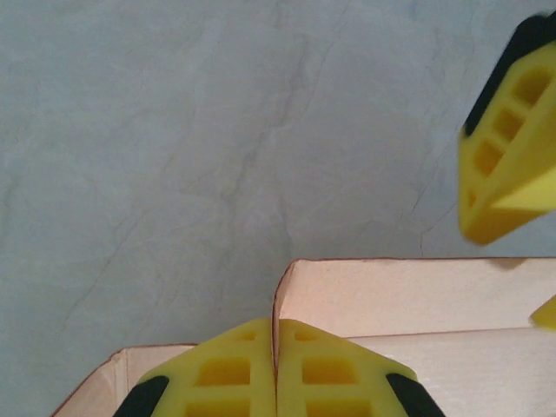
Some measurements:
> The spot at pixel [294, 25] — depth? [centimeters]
~26.5 cm
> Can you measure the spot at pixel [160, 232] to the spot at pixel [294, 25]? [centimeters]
~19.3 cm
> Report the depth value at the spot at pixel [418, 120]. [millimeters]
~259 mm
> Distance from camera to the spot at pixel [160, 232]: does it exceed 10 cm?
yep
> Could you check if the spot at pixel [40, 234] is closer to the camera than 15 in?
yep
